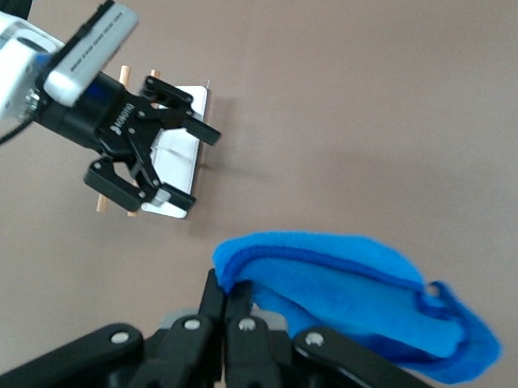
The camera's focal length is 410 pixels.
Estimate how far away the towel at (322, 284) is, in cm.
16.0
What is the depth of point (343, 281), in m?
0.16
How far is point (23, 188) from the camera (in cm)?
101.4
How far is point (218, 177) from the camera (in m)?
0.72
